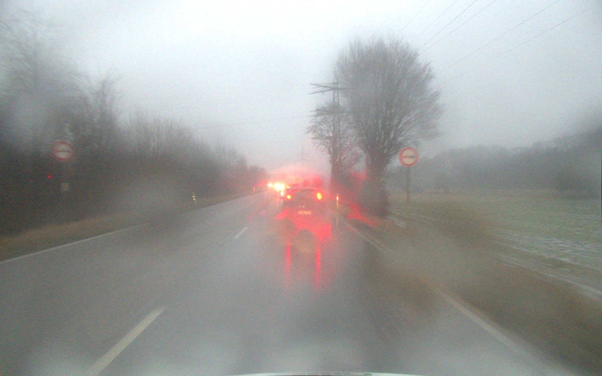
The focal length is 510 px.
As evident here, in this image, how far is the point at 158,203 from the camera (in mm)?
37718

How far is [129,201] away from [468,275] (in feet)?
82.0

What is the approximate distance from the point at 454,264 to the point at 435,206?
5797 mm

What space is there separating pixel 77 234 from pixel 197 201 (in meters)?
18.3

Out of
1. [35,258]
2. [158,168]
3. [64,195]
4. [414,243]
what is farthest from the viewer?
[158,168]

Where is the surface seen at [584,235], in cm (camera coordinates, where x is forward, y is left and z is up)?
(3258, -1792, -308)

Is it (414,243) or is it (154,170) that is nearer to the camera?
(414,243)

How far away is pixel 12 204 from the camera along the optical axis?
688 inches

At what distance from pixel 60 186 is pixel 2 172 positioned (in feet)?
11.3

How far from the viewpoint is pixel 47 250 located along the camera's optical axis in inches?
448

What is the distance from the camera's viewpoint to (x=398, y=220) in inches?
596

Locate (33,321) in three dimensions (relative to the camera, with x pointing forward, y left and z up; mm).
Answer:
(5601, 3014, -1446)

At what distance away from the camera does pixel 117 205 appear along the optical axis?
88.2 feet

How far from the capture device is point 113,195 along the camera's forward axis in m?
26.3

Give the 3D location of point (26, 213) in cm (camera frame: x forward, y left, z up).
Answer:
(1851, 1023, -99)

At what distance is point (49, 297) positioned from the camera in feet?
22.6

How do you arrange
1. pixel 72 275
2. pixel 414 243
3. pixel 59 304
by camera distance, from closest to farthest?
pixel 59 304 → pixel 72 275 → pixel 414 243

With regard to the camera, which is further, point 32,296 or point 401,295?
point 401,295

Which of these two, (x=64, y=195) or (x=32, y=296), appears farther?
(x=64, y=195)

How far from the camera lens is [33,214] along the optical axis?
19060 millimetres

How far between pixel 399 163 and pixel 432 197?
1393 millimetres

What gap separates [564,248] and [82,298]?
85.6ft

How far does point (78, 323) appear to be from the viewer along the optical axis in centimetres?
564
